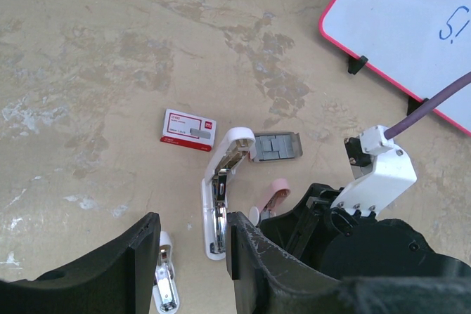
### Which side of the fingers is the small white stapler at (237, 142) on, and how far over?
33 millimetres to the right

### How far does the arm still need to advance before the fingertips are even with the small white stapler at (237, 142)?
143 millimetres

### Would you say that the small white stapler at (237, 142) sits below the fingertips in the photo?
no

